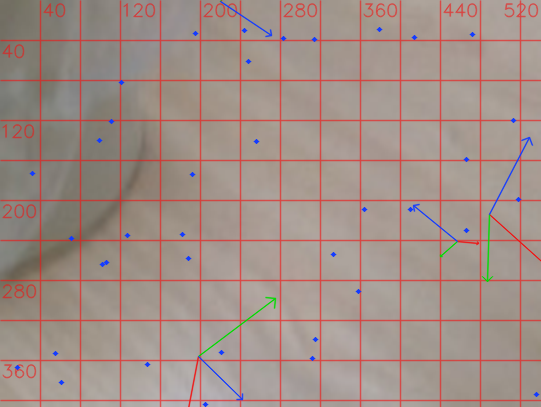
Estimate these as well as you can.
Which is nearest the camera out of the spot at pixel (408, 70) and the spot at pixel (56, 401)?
spot at pixel (56, 401)
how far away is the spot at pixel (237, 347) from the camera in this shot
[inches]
10.0
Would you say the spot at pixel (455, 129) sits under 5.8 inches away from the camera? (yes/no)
No
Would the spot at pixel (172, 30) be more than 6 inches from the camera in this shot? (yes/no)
Yes
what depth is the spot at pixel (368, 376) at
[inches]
9.8
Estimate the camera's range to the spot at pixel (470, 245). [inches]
11.0
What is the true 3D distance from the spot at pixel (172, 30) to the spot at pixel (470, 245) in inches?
4.8
